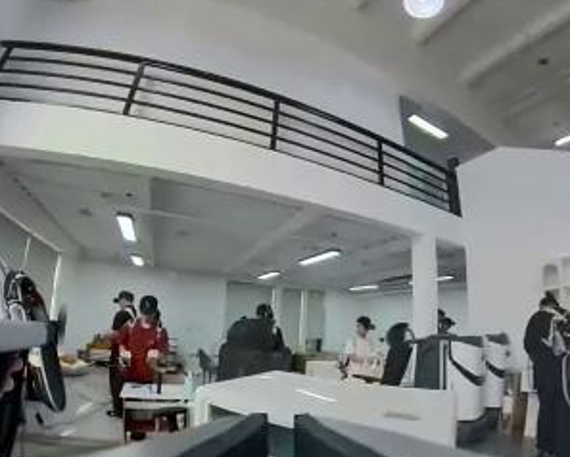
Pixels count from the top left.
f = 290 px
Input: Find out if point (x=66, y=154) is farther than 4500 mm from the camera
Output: No.
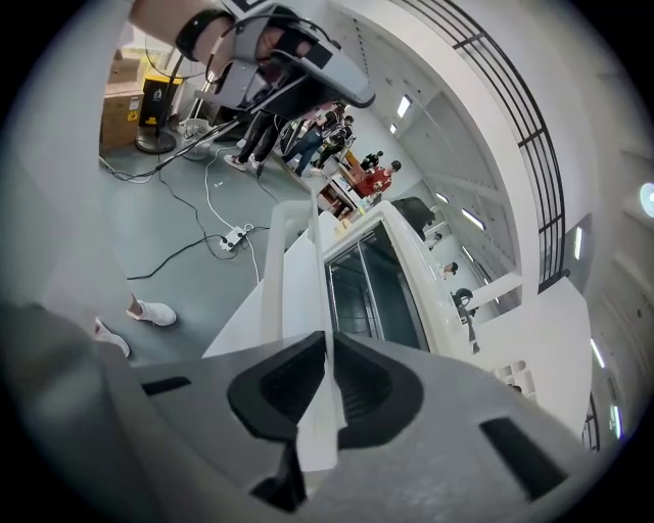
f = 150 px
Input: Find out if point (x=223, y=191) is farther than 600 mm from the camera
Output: Yes.
